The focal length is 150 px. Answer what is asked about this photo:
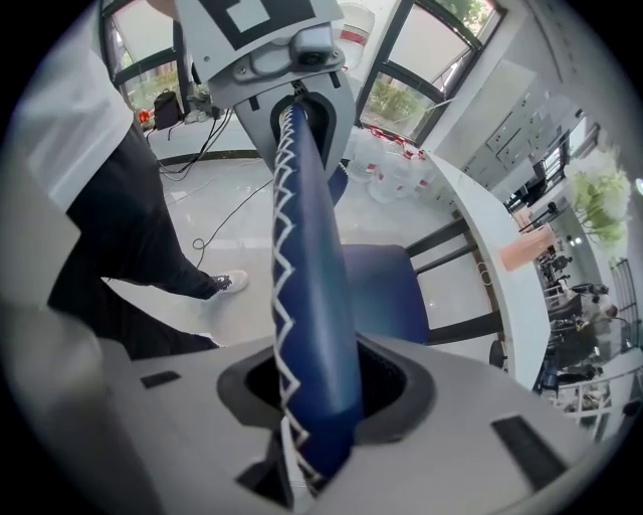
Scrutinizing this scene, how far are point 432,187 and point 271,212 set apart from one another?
5.576ft

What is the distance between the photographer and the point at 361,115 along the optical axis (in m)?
1.286

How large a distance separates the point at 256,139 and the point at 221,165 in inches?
59.90

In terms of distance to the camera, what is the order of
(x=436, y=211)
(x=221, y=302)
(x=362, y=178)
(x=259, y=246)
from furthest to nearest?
(x=436, y=211), (x=362, y=178), (x=259, y=246), (x=221, y=302)

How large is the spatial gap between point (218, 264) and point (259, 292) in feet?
1.001

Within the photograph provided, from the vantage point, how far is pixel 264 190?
1105mm

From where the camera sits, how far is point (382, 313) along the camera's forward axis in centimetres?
47.0

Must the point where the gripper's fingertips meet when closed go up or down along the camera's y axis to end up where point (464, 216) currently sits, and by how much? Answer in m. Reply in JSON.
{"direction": "up", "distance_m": 0.140}

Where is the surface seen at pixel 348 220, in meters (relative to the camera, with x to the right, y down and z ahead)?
(0.163, -0.272, 1.177)

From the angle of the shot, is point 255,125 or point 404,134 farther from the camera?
point 404,134

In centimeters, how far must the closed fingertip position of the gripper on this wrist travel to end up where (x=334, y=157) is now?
16.2

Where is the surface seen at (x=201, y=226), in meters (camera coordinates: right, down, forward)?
(-0.840, -0.188, 0.830)

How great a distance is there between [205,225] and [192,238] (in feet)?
0.399

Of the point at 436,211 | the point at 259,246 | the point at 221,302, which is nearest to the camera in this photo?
the point at 221,302

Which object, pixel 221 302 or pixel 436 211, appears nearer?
pixel 221 302

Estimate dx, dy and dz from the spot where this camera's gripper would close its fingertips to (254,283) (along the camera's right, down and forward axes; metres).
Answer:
(-0.405, 0.106, 0.692)

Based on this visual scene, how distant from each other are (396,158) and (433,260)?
0.956 meters

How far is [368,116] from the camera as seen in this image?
131.1 centimetres

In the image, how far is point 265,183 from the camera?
113.3 cm

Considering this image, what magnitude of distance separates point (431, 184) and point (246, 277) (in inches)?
78.07

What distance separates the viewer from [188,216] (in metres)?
0.829

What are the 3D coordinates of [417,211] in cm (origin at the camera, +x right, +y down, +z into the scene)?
(98.9, -47.7, 149.6)

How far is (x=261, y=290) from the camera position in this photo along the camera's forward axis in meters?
0.794

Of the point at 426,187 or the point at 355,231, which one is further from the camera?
the point at 426,187

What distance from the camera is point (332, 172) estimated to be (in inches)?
6.21

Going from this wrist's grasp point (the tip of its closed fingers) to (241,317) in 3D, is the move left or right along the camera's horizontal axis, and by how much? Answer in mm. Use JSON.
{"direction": "left", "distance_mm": 450}

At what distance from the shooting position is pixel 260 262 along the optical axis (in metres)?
0.858
